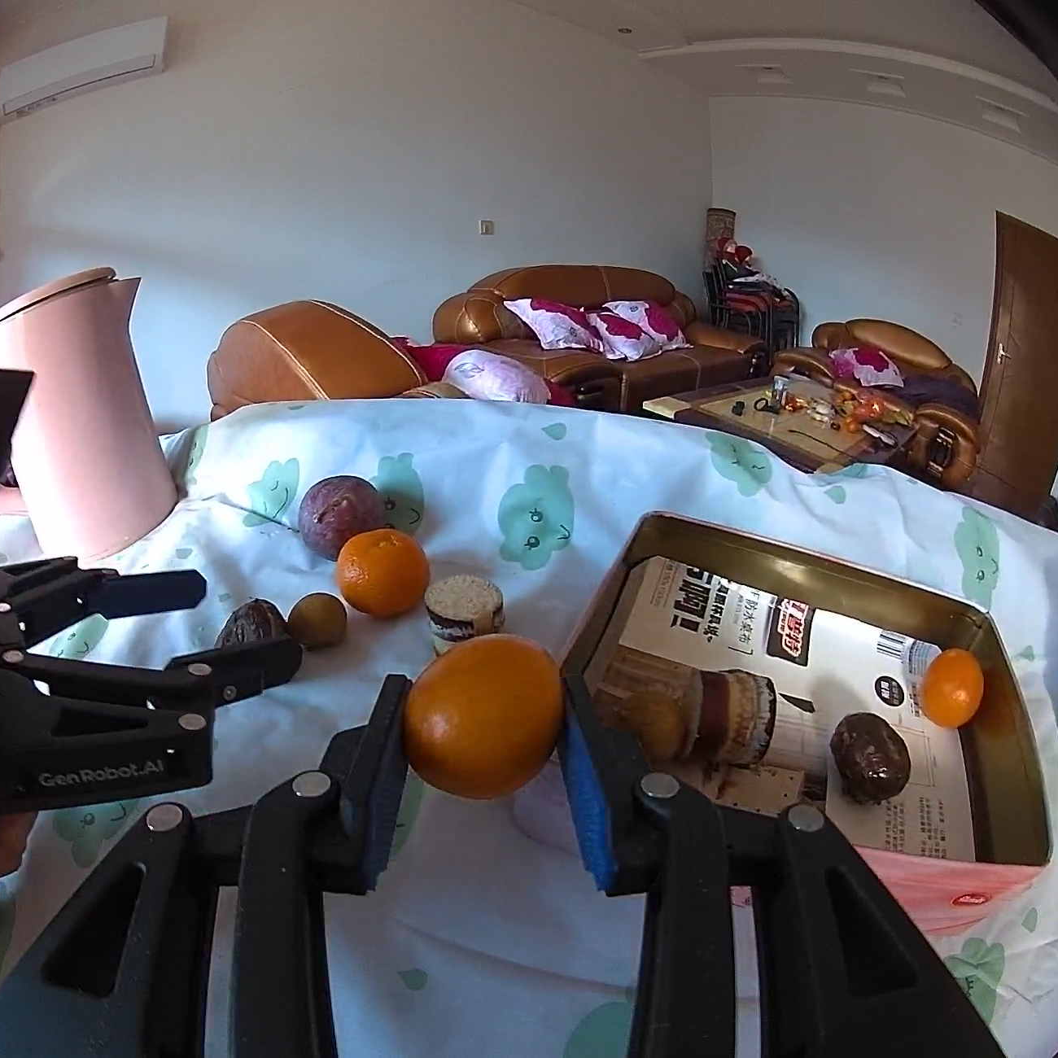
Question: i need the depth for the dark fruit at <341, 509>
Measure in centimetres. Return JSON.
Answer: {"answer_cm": 26.2}

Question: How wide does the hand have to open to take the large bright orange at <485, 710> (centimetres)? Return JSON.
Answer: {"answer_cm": 3.4}

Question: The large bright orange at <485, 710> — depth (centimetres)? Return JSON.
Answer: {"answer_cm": 9.8}

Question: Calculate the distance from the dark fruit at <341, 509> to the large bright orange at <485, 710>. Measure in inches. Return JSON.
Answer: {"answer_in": 7.5}

